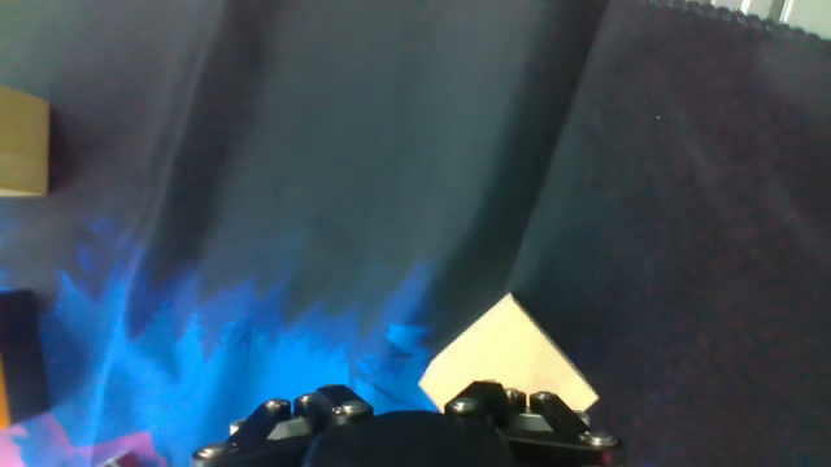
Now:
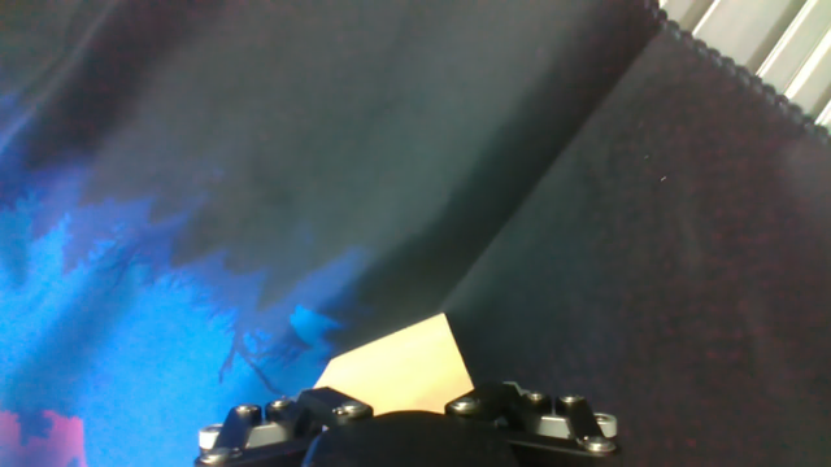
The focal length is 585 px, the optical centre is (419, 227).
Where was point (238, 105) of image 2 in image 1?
[293, 183]
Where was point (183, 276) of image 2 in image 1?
[295, 331]
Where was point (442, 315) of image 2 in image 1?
[508, 295]
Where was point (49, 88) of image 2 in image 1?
[152, 221]
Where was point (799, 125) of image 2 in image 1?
[761, 30]
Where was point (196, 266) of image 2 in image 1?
[302, 319]
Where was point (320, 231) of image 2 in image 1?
[387, 260]
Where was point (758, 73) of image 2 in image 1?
[709, 3]
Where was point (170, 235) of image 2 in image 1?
[275, 302]
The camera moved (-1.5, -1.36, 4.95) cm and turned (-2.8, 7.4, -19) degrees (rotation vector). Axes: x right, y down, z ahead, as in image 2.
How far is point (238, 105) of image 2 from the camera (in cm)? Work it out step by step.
Match in image 1: (293, 183)
Lens distortion: small
Without the rotation = (293, 183) rotated by (2.8, -7.4, 19) degrees = (239, 99)
Disparity in y = 99 − 105 = -6 px, too small to triangulate
Depth ≈ 28.8 cm
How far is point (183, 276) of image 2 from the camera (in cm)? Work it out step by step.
Match in image 1: (295, 331)
Lens distortion: small
Without the rotation = (295, 331) rotated by (2.8, -7.4, 19) degrees = (192, 246)
Disparity in y = 246 − 276 = -30 px
Pixels from centre = 246 − 227 = 19 px
Depth = (focal length × move down − pixels from centre × move ahead) ÷ disparity = (585 × (-1.36) − 19 × 4.95) ÷ (-30) = (-795.6 − 94.05) ÷ (-30) = -889.65 ÷ (-30) = 29.7 cm
